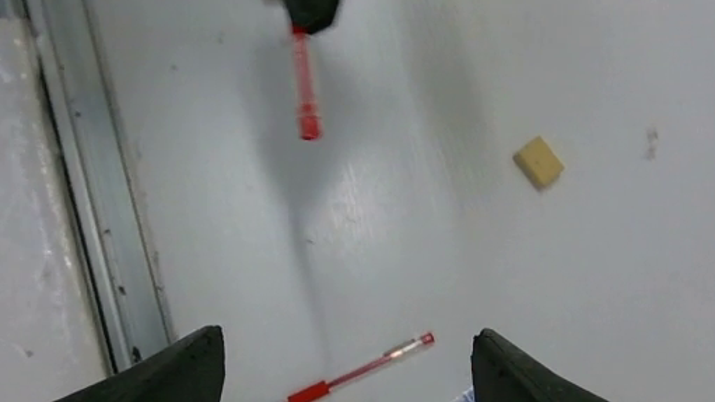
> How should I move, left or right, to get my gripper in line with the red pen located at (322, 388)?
left
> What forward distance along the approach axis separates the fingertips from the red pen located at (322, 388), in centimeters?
approximately 10.5 cm
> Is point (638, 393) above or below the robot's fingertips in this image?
below
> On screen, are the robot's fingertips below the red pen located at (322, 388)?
no
